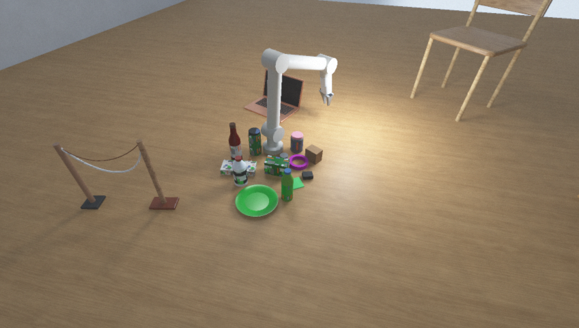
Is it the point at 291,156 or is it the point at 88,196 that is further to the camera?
the point at 291,156

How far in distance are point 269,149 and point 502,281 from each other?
3.752 ft

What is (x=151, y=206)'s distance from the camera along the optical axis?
1227 mm

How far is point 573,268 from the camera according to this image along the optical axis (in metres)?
1.062

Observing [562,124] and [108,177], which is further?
[562,124]

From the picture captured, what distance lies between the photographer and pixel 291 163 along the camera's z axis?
145.8 centimetres

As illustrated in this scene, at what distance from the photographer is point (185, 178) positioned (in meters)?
1.391

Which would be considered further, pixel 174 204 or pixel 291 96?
pixel 291 96

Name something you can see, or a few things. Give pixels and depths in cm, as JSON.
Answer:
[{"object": "jar", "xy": [255, 141], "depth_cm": 146.4}, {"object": "box", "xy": [313, 154], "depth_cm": 145.6}, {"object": "bottle", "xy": [239, 171], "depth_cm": 129.2}]

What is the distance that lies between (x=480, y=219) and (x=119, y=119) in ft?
6.848

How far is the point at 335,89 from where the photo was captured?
2.197 m

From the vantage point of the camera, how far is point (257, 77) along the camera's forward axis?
233.1 centimetres

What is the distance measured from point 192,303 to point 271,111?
0.901m

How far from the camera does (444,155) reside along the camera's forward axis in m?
1.581

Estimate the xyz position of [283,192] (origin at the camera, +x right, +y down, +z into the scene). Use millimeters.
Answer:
(-26, 128, 1252)

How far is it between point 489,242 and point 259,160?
43.39 inches

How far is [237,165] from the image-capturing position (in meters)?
1.280

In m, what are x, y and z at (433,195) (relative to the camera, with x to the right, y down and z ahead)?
(0.696, 0.153, 1.338)
